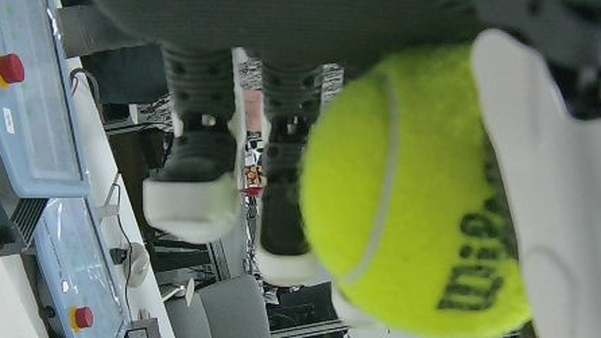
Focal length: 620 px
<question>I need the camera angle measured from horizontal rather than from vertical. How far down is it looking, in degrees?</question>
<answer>0</answer>
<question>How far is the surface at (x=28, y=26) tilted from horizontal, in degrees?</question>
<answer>3</answer>
